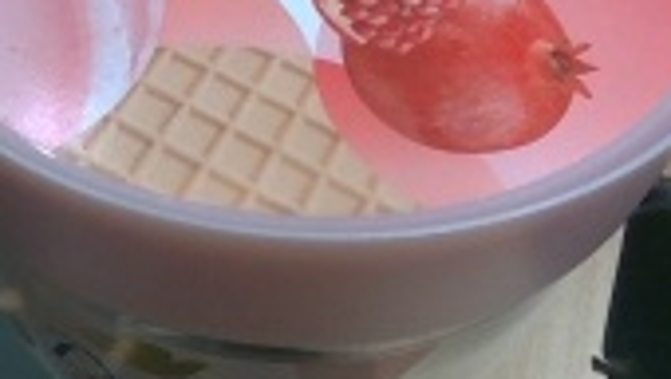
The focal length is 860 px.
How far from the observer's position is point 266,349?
0.254 ft

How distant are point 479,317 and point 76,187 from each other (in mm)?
39

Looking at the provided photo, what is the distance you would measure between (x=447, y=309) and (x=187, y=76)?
3.0 centimetres

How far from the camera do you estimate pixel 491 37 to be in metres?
0.075

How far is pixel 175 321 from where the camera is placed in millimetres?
75

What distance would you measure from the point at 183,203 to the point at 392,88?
0.78 inches

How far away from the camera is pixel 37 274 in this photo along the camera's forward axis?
0.079m

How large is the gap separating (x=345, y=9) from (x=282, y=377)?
0.115 feet

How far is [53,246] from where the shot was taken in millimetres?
71

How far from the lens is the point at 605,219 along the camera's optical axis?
0.249 ft

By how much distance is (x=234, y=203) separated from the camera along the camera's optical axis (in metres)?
0.065

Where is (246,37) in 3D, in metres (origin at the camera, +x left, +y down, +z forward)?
(0.008, -0.013, 0.072)

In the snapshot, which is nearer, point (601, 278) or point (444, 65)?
point (444, 65)

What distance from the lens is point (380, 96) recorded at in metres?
0.071

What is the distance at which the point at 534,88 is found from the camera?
7.3cm

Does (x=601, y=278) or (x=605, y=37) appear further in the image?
(x=601, y=278)

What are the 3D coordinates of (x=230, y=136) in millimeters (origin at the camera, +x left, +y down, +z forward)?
(8, -4, 67)

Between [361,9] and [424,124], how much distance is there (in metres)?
0.012

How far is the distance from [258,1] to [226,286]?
0.025 meters

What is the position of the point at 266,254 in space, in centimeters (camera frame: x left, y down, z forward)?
(0.5, 0.5, 6.5)

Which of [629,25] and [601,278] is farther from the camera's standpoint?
[601,278]
